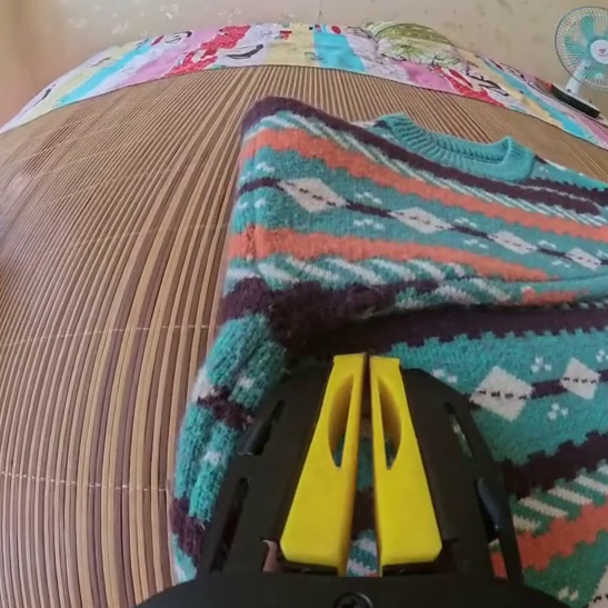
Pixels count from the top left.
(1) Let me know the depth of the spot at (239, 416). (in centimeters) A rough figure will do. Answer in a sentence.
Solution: The camera sees the spot at (239, 416) at a depth of 14 cm.
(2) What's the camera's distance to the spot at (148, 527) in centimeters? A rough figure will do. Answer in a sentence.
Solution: The z-distance from the camera to the spot at (148, 527) is 14 cm.
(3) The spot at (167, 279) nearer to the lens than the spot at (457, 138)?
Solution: yes
